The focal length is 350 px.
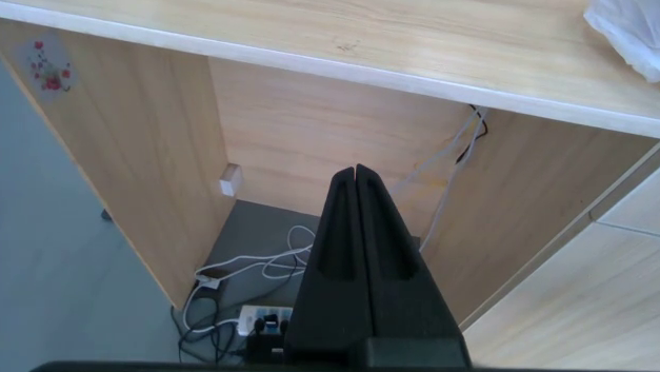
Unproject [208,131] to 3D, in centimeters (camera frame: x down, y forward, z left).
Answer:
(-15.9, 101.6, 35.0)

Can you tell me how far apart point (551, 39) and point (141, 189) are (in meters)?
0.782

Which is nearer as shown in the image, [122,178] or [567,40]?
[567,40]

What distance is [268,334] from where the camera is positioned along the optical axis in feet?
3.403

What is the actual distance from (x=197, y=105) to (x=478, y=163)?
0.740 meters

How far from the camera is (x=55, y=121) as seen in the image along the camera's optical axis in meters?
0.523

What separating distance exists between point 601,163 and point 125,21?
0.576 metres

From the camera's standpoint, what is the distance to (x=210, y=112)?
99.8 centimetres

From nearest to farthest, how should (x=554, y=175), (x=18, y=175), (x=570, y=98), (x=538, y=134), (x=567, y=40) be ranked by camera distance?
1. (x=570, y=98)
2. (x=567, y=40)
3. (x=554, y=175)
4. (x=538, y=134)
5. (x=18, y=175)

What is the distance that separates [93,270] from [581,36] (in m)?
1.405

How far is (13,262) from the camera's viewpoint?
3.795 ft

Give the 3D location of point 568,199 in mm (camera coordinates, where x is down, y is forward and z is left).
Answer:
(20, 489, -342)

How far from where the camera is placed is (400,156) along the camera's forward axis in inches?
41.22

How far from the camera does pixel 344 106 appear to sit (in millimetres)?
957

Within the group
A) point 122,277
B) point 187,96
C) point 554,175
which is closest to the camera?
point 554,175

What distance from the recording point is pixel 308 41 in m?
0.354

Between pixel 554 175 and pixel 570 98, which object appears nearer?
pixel 570 98

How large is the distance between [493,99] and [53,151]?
1713 millimetres

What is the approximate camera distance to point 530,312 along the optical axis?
2.079ft

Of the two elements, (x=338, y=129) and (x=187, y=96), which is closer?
(x=187, y=96)

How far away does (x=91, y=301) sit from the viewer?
43.19 inches

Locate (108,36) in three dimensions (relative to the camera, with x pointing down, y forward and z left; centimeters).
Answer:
(-15.4, 35.9, 22.6)

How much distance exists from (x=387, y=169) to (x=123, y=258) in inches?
37.40
